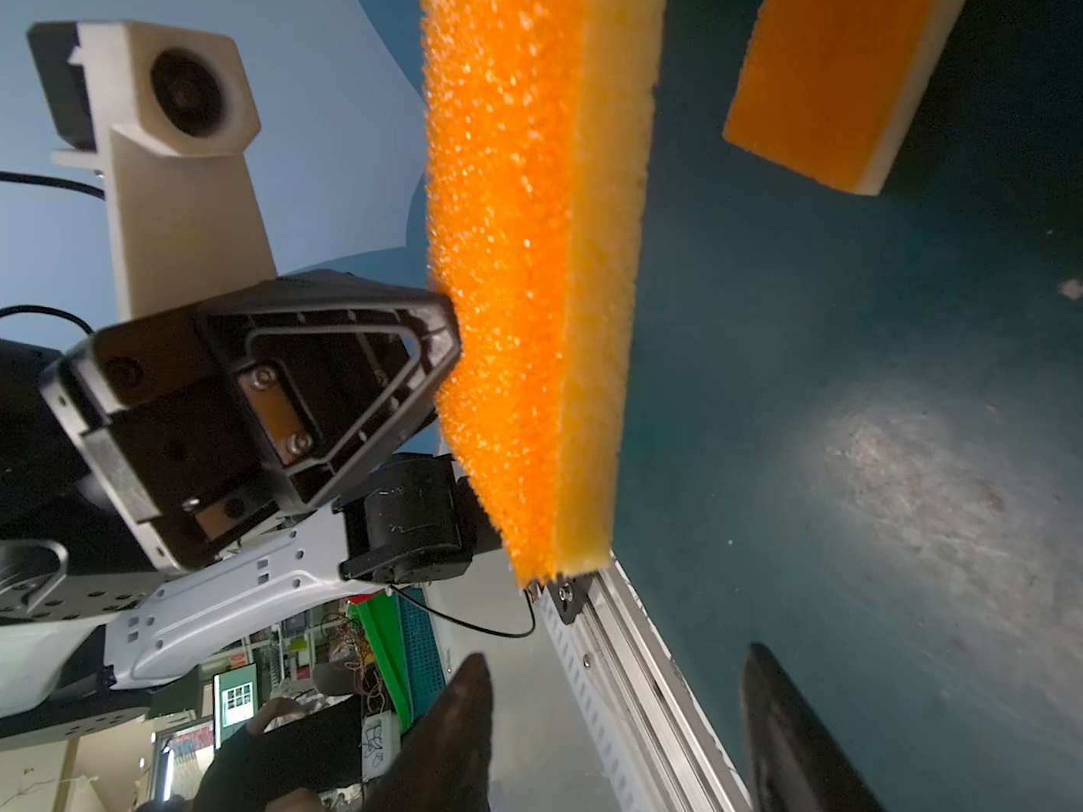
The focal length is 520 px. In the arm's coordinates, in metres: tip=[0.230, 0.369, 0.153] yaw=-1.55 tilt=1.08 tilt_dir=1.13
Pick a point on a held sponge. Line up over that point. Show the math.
Held sponge: at (534, 261)
Where the gripper would land: (974, 526)
Offset right in the image ~ -0.005 m
Offset up in the image ~ 0.069 m
Image right, in the arm's axes = (cos(yaw), sin(yaw)) = (cos(-1.55), sin(-1.55)) = (0.021, -1.000)
Image up, in the arm's axes = (-sin(yaw), cos(yaw)) = (1.000, 0.021)
Move = offset right * image right + offset up * image up = -0.005 * (0.021, -1.000) + 0.069 * (1.000, 0.021) = (0.069, 0.006) m
New position = tip + move = (0.230, 0.369) + (0.069, 0.006) = (0.299, 0.375) m
Distance to move = sqrt(0.069**2 + 0.006**2) = 0.069 m
Lined up before the move (within 0.02 m)? 0.069 >= 0.02, so no
